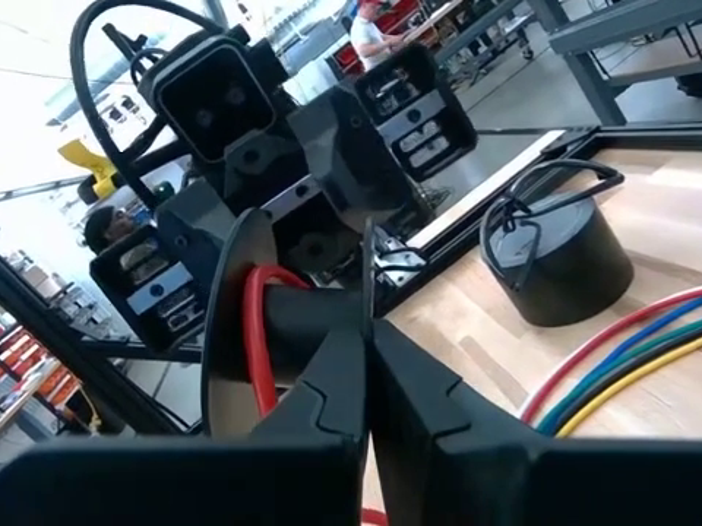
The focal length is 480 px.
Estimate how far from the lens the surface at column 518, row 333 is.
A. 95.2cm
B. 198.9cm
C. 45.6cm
C

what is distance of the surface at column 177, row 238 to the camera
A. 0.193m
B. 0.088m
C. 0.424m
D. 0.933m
A

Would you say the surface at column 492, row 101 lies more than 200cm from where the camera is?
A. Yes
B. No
A

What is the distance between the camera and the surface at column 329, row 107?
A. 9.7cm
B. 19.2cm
B

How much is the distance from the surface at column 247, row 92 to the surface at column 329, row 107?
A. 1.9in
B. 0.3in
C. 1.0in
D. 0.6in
A

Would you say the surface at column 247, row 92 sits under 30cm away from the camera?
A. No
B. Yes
B

